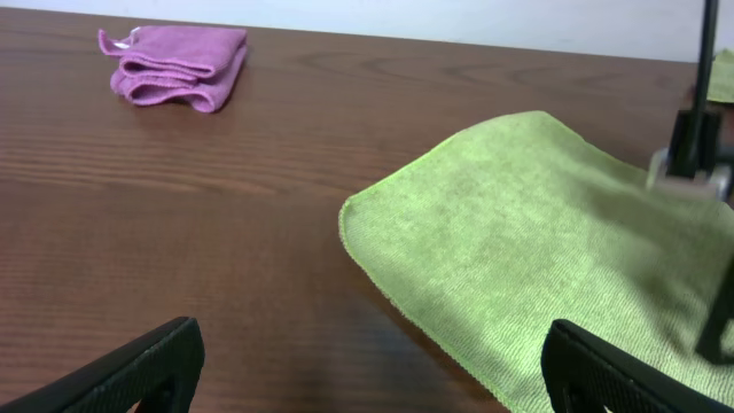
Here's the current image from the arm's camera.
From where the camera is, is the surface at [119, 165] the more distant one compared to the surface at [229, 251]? yes
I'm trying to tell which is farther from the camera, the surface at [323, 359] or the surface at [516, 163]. the surface at [516, 163]
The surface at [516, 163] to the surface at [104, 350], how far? 367mm
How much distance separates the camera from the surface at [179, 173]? 321mm
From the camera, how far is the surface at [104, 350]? 214mm
